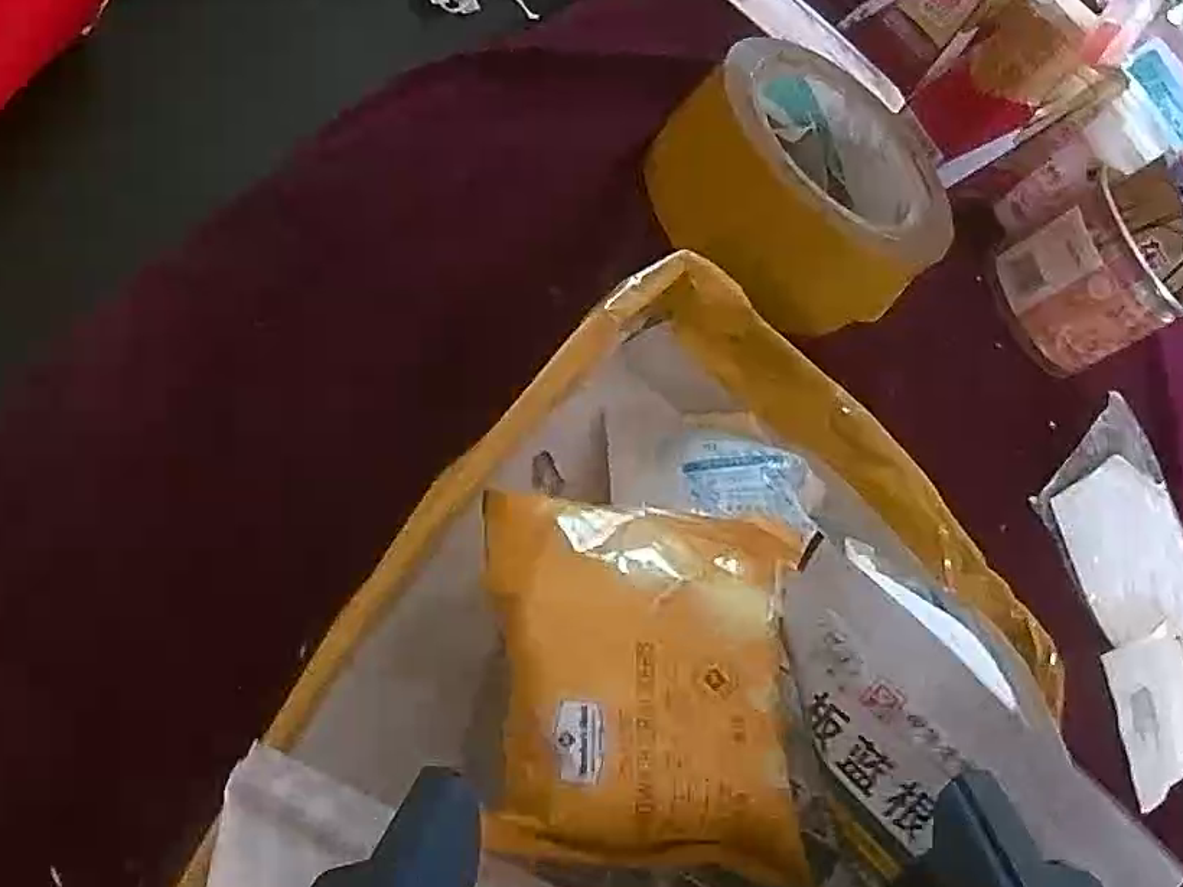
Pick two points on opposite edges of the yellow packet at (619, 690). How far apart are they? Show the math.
Real size ≈ 4.6 cm
Edge pixels: (509, 690), (781, 690)
Size in the image = 781 - 509 = 272 px
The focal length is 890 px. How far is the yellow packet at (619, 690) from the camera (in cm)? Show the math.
Depth = focal length · real size / size in the image = 890 · 4.6 / 272 = 15.1 cm
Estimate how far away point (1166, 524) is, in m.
0.41
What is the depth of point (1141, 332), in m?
0.39
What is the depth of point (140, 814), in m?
0.14
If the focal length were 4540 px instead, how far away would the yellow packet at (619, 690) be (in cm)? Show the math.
Depth = focal length · real size / size in the image = 4540 · 4.6 / 272 = 76.8 cm
